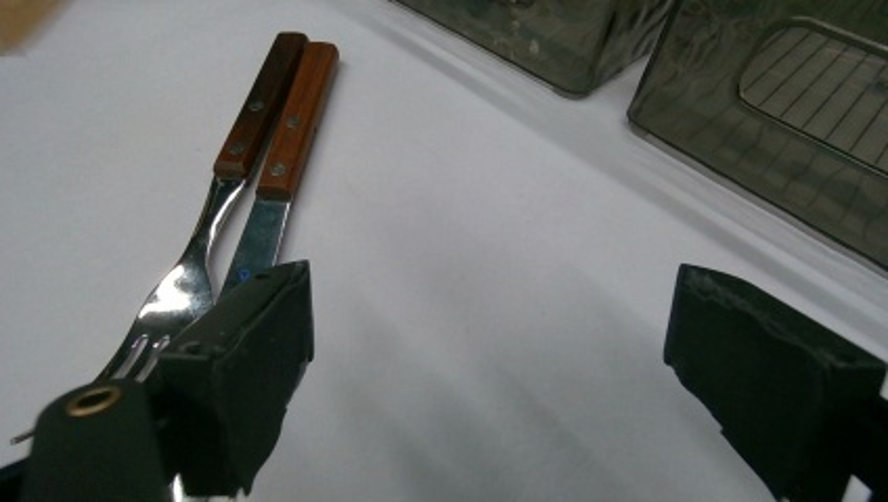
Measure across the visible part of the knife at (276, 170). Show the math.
True size ≈ 1.4 cm
Opposite edges: (264, 166), (300, 178)
Size in the image = √((300 - 264)² + (178 - 166)²) = 38 px
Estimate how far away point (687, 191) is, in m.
0.181
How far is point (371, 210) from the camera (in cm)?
17.0
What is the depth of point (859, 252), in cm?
16.3
